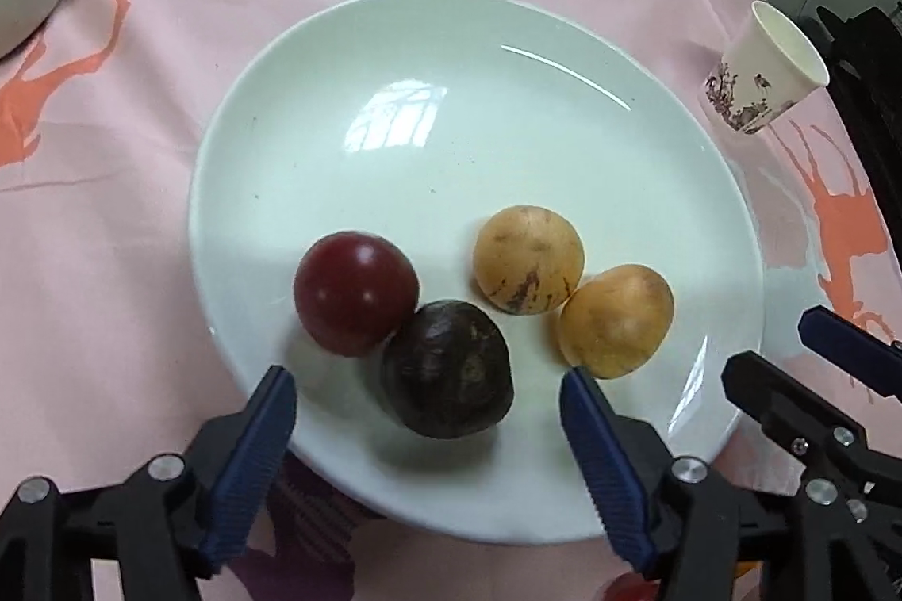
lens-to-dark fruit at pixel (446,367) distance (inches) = 5.6
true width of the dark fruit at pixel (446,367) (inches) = 1.6
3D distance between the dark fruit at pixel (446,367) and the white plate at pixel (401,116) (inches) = 5.0
